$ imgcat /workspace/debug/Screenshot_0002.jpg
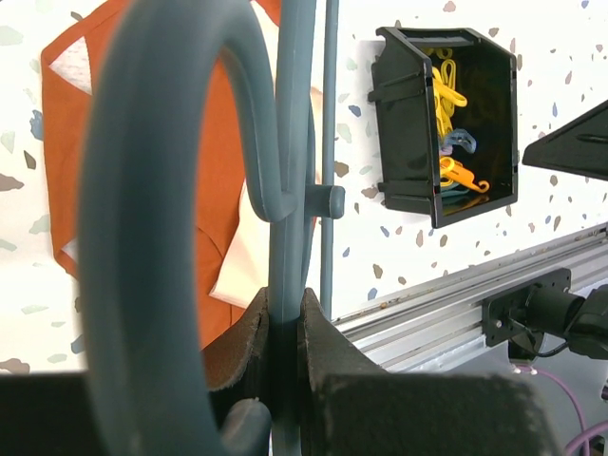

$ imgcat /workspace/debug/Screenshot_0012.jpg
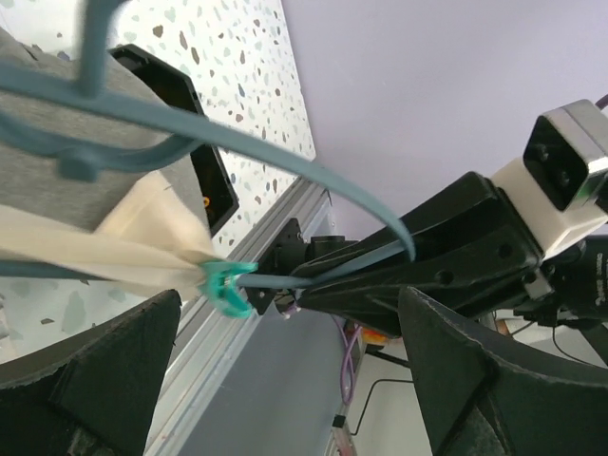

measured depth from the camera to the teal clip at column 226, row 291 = 16.7 centimetres
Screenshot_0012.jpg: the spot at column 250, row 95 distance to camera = 58.2 centimetres
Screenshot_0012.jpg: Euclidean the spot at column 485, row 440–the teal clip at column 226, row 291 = 11.8 centimetres
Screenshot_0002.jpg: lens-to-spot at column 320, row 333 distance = 9.7 centimetres
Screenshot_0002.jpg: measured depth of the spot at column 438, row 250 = 44.3 centimetres
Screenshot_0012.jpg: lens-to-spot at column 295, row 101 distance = 74.0 centimetres
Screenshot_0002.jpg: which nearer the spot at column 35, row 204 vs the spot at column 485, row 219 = the spot at column 35, row 204
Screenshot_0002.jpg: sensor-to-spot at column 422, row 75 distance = 29.6 centimetres
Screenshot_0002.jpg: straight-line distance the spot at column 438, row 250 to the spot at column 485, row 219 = 9.1 centimetres
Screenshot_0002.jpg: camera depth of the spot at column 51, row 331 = 26.4 centimetres
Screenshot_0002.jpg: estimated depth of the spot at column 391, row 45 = 32.4 centimetres
